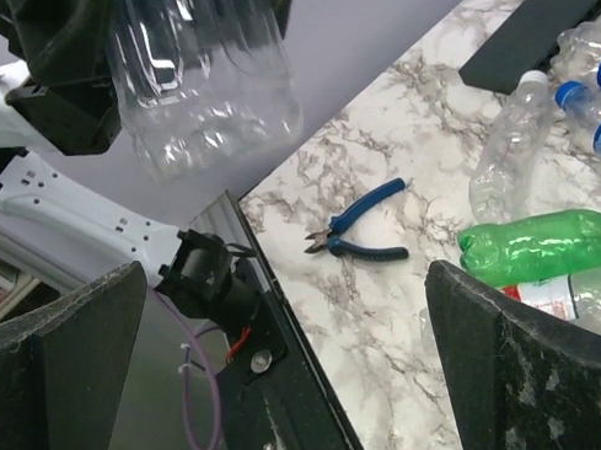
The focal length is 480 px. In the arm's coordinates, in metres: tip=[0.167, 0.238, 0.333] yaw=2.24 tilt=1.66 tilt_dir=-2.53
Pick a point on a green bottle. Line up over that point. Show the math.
Green bottle: pixel (573, 241)
Spot straight below the gripper: below the image
Error right in the image ≈ 0.093 m
Error up in the image ≈ 0.166 m
Image right, in the arm's axes = (cos(yaw), sin(yaw)) = (cos(2.24), sin(2.24)) = (-0.620, 0.784)
Image up, in the arm's axes = (-sin(yaw), cos(yaw)) = (-0.784, -0.620)
Move = error right × image right + error up × image up = 0.093 × (-0.620, 0.784) + 0.166 × (-0.784, -0.620) = (-0.188, -0.030) m
New position = tip + move = (0.167, 0.238) + (-0.188, -0.030) = (-0.021, 0.208) m
Length of the move = √((-0.188)² + (-0.030)²) = 0.190 m
Lined up before the move (within 0.02 m)? 0.190 ≥ 0.02, so no
